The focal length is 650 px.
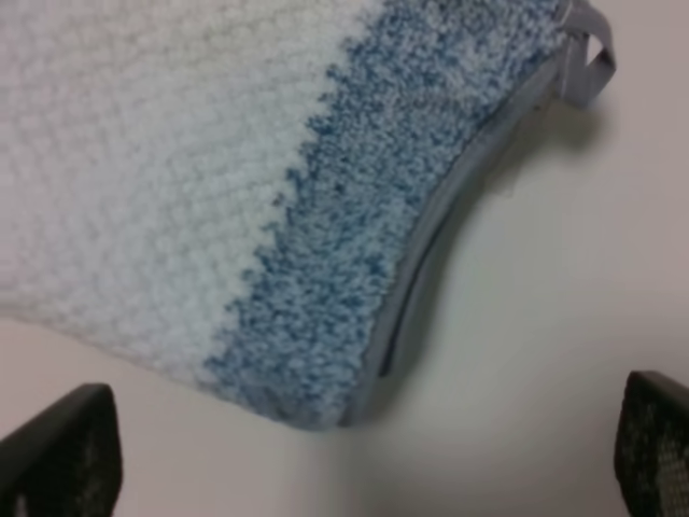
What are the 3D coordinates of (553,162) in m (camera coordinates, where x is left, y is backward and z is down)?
(-0.071, -0.228, -0.034)

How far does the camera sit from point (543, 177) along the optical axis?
0.229 metres

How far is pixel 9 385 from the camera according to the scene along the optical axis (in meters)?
0.228

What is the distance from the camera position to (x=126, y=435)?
9.29 inches

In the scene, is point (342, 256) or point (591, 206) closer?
point (342, 256)

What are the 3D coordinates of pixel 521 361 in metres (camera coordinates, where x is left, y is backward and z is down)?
(-0.064, -0.242, 0.037)

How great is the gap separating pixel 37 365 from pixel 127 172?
0.285ft

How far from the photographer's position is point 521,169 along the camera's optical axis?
22.7 cm

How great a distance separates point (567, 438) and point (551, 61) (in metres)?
0.145

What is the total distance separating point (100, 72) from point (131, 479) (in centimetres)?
14.3

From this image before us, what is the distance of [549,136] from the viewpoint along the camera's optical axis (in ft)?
0.741

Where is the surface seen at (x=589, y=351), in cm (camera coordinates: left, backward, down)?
(-8.9, -24.4, 3.4)

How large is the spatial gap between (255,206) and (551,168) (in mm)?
106

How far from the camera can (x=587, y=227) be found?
234 millimetres

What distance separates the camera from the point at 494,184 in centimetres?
22.8

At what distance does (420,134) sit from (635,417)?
0.362 feet

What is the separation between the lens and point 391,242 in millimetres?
198

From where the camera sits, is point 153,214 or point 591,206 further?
point 591,206

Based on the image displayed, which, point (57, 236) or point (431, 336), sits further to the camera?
point (431, 336)

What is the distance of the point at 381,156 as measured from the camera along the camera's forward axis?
0.198 metres

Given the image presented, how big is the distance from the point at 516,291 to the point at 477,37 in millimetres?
95
